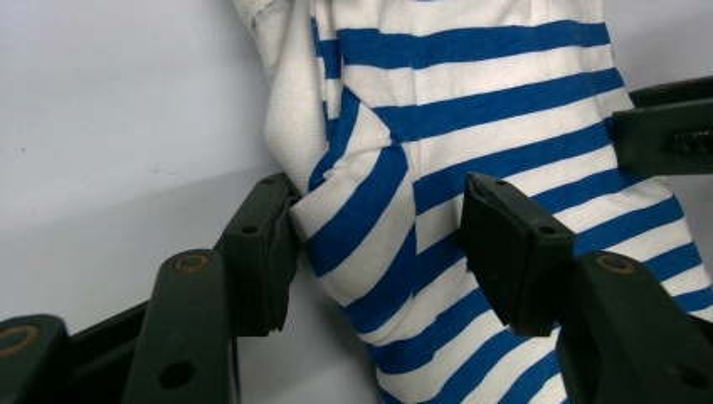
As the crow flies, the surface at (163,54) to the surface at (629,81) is 0.191 meters.
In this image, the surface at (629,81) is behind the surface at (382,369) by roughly 0.070 meters.
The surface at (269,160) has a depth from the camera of 0.106 meters.
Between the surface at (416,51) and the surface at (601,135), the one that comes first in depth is the surface at (416,51).
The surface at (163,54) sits 0.097 meters from the camera.
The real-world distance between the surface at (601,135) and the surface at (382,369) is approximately 0.110 meters.
